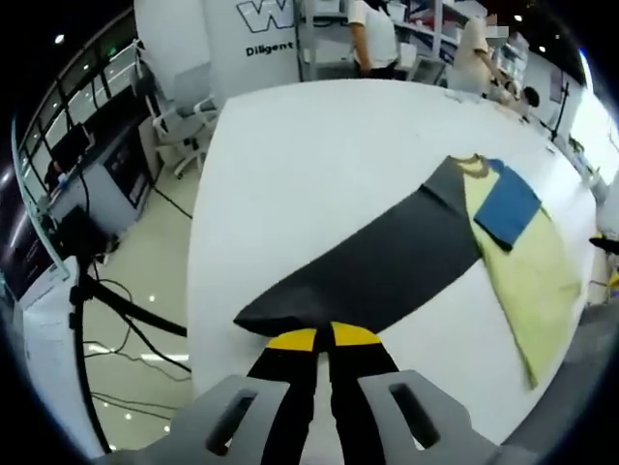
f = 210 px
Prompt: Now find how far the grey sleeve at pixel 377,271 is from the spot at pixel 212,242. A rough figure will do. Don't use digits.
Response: Twenty-one centimetres.

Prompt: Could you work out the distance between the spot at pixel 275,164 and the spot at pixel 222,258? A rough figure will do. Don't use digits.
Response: Nineteen centimetres.

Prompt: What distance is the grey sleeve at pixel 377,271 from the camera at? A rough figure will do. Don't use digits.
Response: Twenty-two centimetres.

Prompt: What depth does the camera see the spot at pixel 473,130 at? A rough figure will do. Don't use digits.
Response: Forty-six centimetres.

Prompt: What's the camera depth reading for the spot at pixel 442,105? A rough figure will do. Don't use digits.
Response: Fifty-eight centimetres.

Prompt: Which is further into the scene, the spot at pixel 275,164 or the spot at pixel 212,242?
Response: The spot at pixel 275,164.

